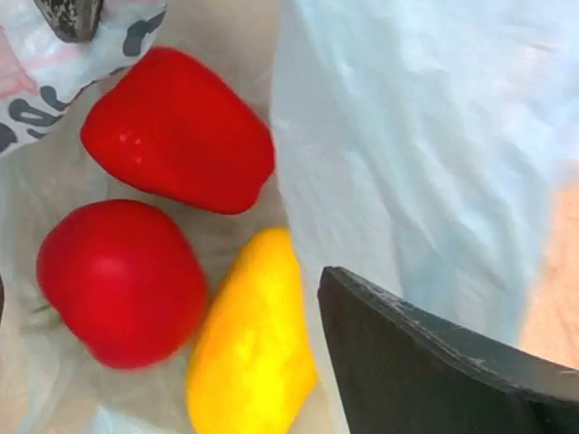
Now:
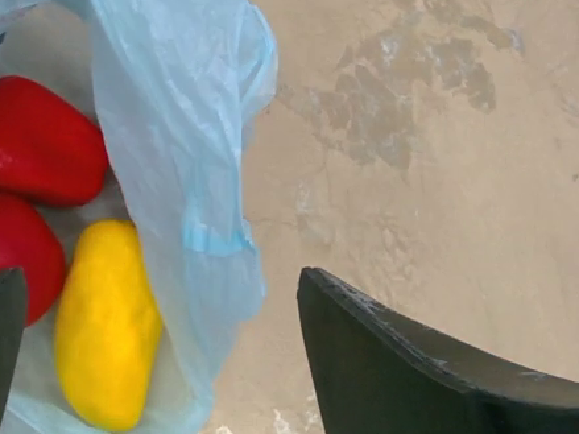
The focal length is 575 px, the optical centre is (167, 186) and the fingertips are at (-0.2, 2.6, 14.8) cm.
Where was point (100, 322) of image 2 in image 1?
[246, 356]
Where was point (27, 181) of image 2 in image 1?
[172, 183]
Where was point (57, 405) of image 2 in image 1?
out of view
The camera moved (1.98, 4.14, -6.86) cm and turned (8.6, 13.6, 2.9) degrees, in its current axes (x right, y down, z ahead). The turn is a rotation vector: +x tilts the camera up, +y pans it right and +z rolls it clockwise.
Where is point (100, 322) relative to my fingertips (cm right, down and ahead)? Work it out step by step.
Same point in image 1: (246, 356)
Lens distortion: small
Without the rotation = (246, 356) rotated by (-8.6, -13.6, -2.9) degrees = (120, 453)
Shift in y = 453 - 322 = 131 px
Pixels from centre = 453 - 186 = 267 px
Depth = (focal length × move down - pixels from centre × move ahead) / shift = (575 × 4.14 - 267 × (-6.86)) / 131 = (2380.5 - (-1831.62)) / 131 = 4212.12 / 131 = 32.2 cm
Right of the camera = (x - centre x) × depth / focal length = (100 - 167) × 32.2 / 575 = -3.8 cm
Down from the camera = (y - centre y) × depth / focal length = (322 - 186) × 32.2 / 575 = 7.6 cm
From the fingertips = (right, down, depth) - fingertips = (-3.8, 7.6, 32.2) - (-0.2, 2.6, 14.8) = (-3.6, 5.0, 17.4) cm
If I closed now, would that point be between the fingertips? no
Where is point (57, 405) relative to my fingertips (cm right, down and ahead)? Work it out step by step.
Same point in image 1: out of view, so can't triangulate
Estimated depth ≈ 35.6 cm
Right of the camera ≈ -6.9 cm
Down from the camera ≈ 13.7 cm
From the fingertips = (right, down, depth) - fingertips = (-6.9, 13.7, 35.6) - (-0.2, 2.6, 14.8) = (-6.7, 11.1, 20.8) cm
If I closed now, would that point be between the fingertips? no
